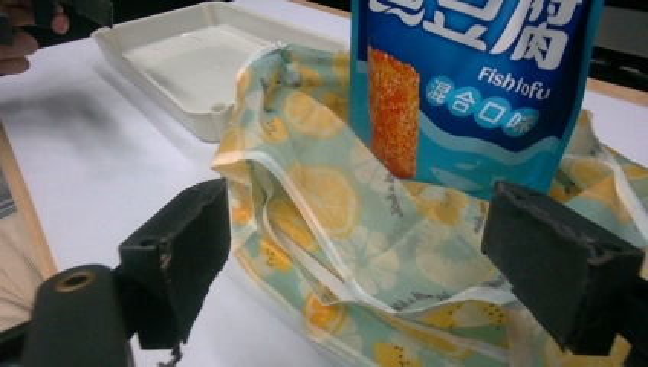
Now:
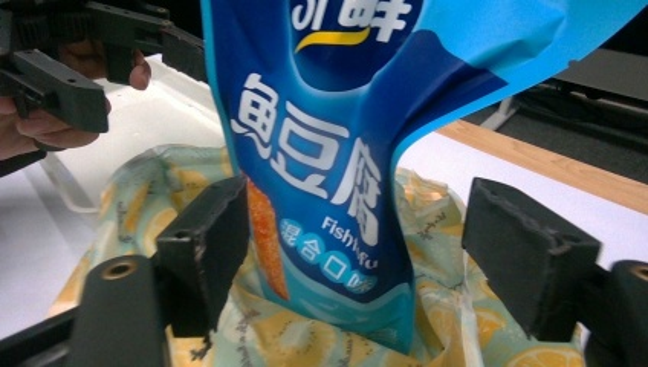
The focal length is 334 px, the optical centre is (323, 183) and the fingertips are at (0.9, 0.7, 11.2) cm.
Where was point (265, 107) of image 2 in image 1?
out of view
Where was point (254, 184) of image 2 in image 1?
[394, 57]
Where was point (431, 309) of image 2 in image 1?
[574, 164]
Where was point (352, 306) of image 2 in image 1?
[498, 159]
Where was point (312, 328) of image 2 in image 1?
[447, 191]
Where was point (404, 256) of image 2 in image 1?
[571, 92]
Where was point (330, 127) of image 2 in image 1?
out of view
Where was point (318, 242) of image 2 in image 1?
[473, 93]
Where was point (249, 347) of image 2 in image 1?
[399, 195]
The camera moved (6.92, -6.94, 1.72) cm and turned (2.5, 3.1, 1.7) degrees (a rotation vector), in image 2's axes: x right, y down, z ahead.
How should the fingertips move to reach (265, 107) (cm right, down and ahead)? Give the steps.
Match in image 1: out of view, so can't triangulate
Depth by eye ≈ 17.1 cm
Right of the camera = (x − centre x) × depth / focal length = (265 − 323) × 17.1 / 334 = -3.0 cm
Down from the camera = (y − centre y) × depth / focal length = (107 − 183) × 17.1 / 334 = -3.9 cm
From the fingertips = (right, down, depth) − fingertips = (-3.0, -3.9, 17.1) − (0.9, 0.7, 11.2) = (-3.9, -4.6, 5.9) cm
Would closing now pinch that exact spot? no
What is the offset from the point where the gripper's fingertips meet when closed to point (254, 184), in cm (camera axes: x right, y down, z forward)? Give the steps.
Match in image 1: (394, 57)
Lens distortion: small
With the camera's turn undone = (394, 57) rotated by (-2.5, -3.1, -1.7) degrees = (371, 73)
Shift in x = 371 − 254 = 117 px
Pixels from centre = 371 − 323 = 48 px
Depth = (focal length × move right − pixels from centre × move ahead) / shift = (334 × 6.92 − 48 × 1.72) / 117 = (2311.28 − 82.56) / 117 = 2228.72 / 117 = 19.0 cm
Right of the camera = (x − centre x) × depth / focal length = (254 − 323) × 19.0 / 334 = -3.9 cm
Down from the camera = (y − centre y) × depth / focal length = (184 − 183) × 19.0 / 334 = 0.1 cm
From the fingertips = (right, down, depth) − fingertips = (-3.9, 0.1, 19.0) − (0.9, 0.7, 11.2) = (-4.8, -0.6, 7.8) cm
Would closing now pinch that exact spot? no
